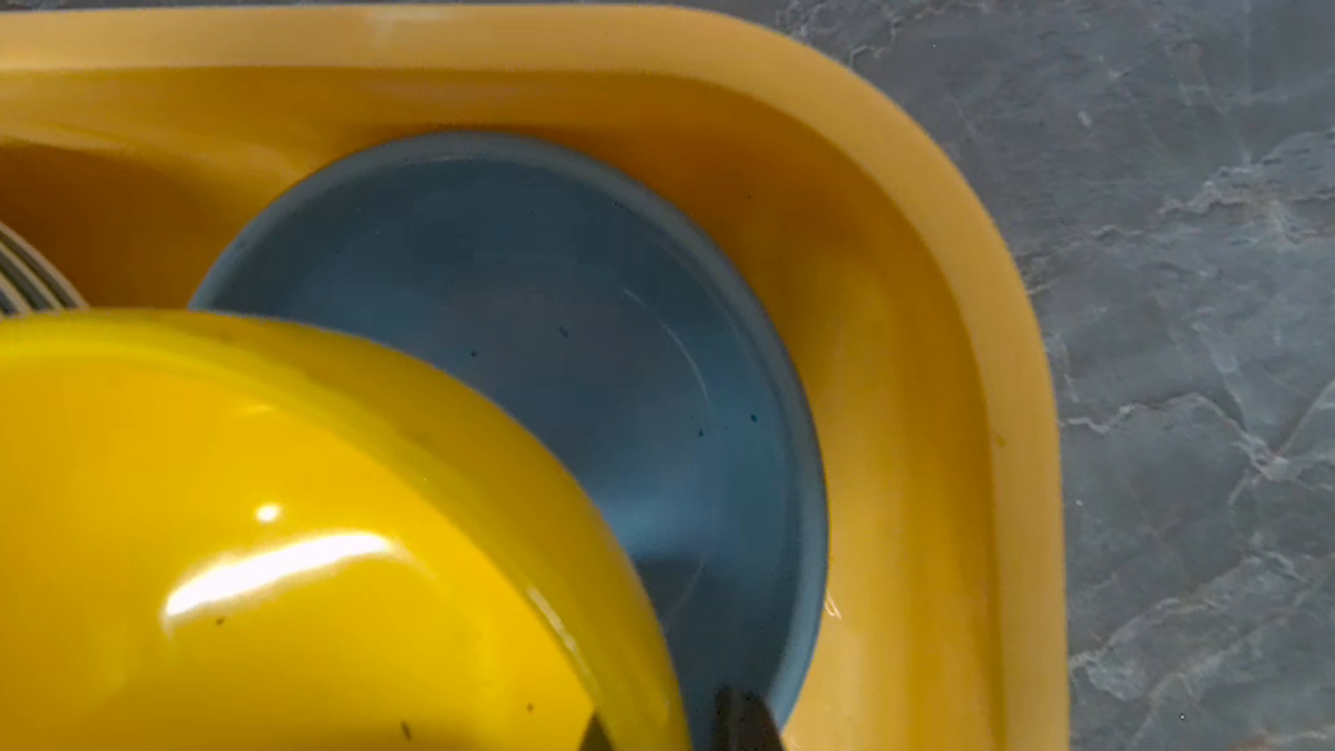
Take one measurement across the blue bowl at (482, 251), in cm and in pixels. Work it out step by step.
Actual span ≈ 10.1 cm
Opposite edges: (330, 166), (822, 596)
Apparent span = √((822 − 330)² + (596 − 166)²) = 653 px
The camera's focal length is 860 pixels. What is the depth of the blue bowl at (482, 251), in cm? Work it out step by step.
Distance from the camera = focal length × actual span / apparent span = 860 × 10.1 / 653 = 13.3 cm
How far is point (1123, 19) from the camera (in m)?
0.16
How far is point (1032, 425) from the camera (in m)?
0.10
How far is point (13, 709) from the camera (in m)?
0.11
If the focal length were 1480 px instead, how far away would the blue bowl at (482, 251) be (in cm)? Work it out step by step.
Distance from the camera = focal length × actual span / apparent span = 1480 × 10.1 / 653 = 22.9 cm
